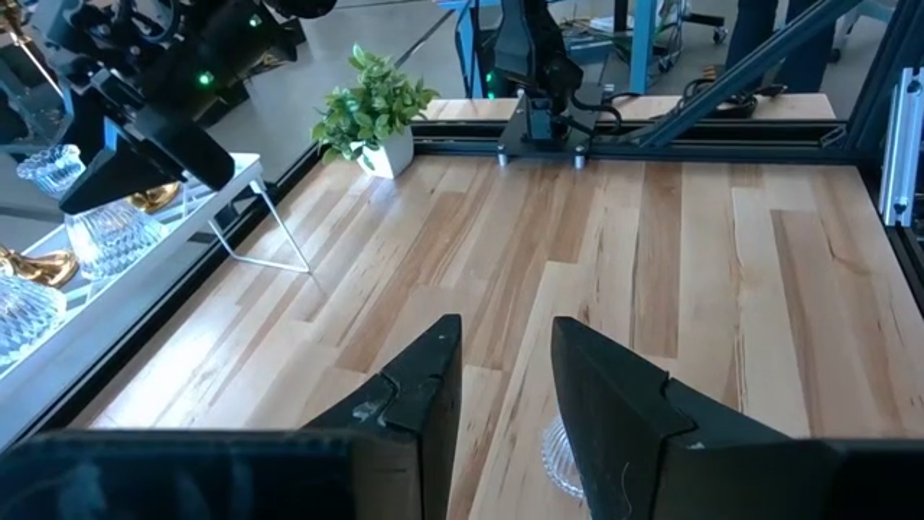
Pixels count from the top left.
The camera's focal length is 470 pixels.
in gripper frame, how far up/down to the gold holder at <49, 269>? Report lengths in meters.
Shift 0.073 meters down.
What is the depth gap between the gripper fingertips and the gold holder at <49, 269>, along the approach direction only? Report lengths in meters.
0.242 meters forward.
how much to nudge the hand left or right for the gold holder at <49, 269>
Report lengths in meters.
0.337 meters left or so.
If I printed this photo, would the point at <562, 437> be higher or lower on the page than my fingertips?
In the photo, the point at <562, 437> appears lower than the fingertips.
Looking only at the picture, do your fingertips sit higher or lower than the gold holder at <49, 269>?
The fingertips are lower in the picture.
